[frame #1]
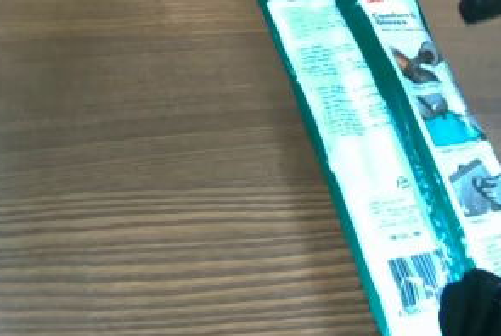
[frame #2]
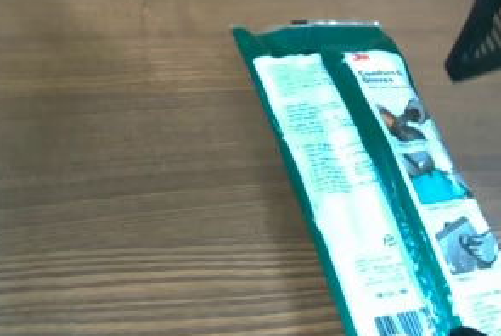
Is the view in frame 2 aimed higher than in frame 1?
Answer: yes
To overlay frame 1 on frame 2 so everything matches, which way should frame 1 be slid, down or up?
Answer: down
